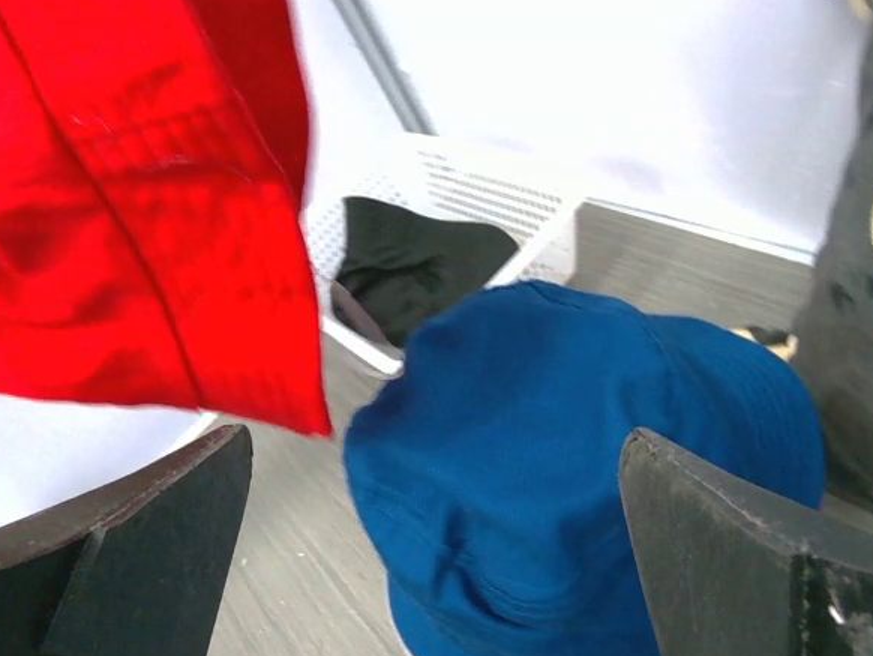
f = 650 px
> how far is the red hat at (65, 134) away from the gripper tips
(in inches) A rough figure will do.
Around 5 in
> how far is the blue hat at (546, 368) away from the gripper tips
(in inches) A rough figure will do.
Around 5 in
